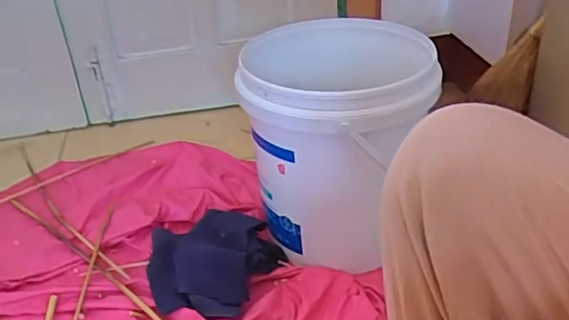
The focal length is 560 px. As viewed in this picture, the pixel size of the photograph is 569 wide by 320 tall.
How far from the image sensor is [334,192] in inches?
31.01

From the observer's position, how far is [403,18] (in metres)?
1.515

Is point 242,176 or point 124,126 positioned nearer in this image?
point 242,176

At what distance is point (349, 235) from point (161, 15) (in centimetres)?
74.8

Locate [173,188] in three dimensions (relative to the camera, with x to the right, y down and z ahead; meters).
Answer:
(-0.215, 0.055, 1.086)

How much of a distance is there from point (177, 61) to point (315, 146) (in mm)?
607

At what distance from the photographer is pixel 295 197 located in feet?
2.672

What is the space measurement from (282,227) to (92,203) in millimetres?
410

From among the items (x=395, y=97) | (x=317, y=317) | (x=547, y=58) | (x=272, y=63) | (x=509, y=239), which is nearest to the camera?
(x=509, y=239)

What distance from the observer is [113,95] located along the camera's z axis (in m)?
1.292

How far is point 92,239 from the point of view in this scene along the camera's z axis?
96.8 centimetres

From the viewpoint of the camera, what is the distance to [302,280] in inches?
33.67

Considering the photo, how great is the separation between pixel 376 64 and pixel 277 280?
374 mm

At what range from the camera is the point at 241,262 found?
2.731ft

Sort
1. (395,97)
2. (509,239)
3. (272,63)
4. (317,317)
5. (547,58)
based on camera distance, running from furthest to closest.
1. (547,58)
2. (272,63)
3. (317,317)
4. (395,97)
5. (509,239)

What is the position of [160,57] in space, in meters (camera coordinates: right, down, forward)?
(-0.273, -0.226, 1.239)

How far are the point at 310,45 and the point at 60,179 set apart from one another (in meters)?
0.580

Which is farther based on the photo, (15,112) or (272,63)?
(15,112)

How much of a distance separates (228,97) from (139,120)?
220 mm

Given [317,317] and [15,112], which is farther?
[15,112]

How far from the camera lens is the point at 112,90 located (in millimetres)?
1288

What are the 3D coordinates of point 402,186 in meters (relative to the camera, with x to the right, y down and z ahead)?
(0.072, 0.016, 0.344)

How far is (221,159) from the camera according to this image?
1108 millimetres
